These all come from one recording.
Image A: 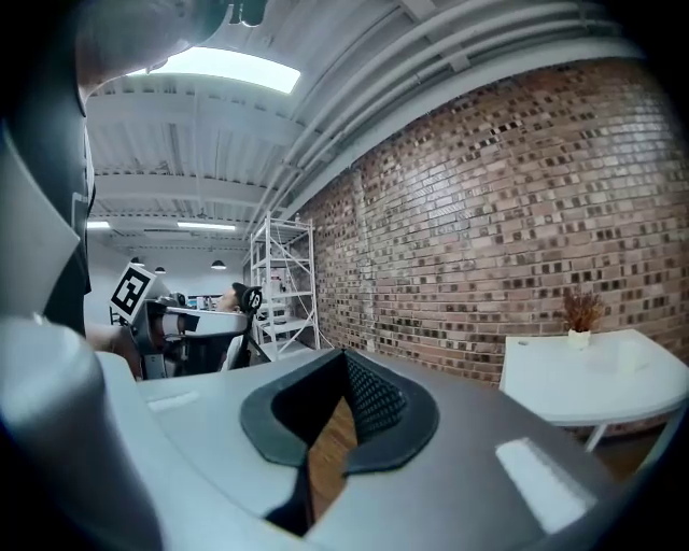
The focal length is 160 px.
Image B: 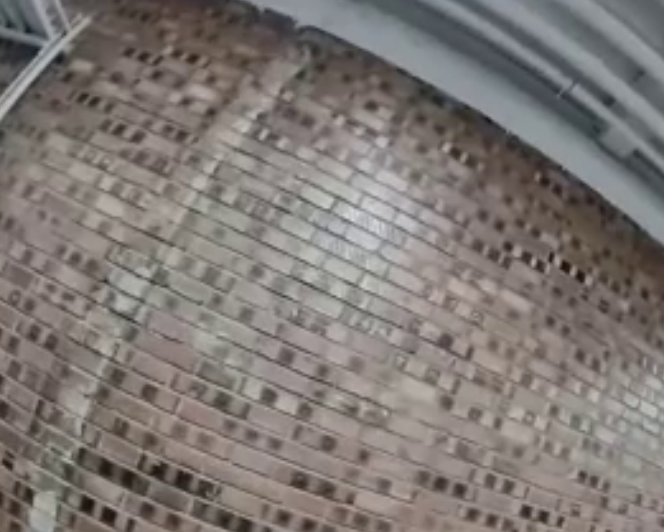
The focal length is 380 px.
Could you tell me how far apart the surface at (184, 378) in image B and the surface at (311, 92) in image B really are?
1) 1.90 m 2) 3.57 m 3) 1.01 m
3
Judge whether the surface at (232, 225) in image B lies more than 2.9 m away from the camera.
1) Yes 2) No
2
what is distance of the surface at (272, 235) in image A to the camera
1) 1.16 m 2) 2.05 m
2
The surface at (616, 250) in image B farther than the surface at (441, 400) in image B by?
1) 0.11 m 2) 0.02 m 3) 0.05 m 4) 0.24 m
4
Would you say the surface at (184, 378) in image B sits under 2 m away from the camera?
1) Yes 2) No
1
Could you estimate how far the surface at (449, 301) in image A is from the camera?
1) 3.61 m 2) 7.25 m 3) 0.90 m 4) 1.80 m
3
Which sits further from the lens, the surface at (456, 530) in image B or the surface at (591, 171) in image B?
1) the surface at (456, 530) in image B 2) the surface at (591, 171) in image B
2
